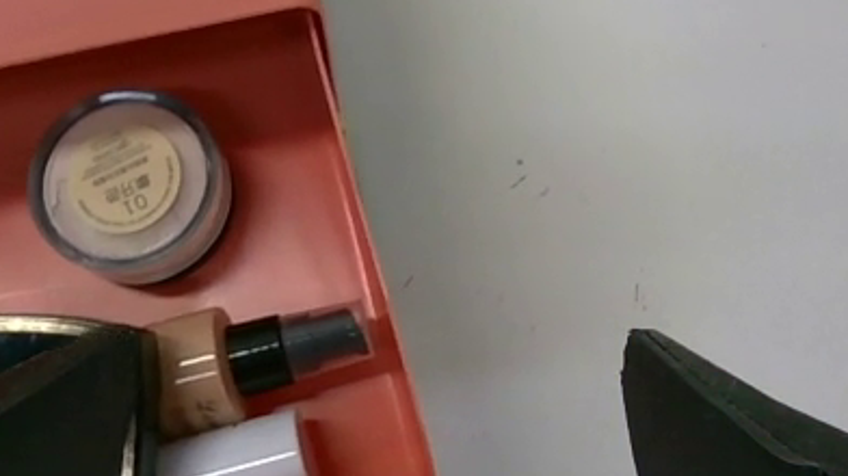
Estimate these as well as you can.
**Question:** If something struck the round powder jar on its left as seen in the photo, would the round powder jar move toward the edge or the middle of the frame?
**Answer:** the middle

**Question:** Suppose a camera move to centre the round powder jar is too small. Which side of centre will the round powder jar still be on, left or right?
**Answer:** left

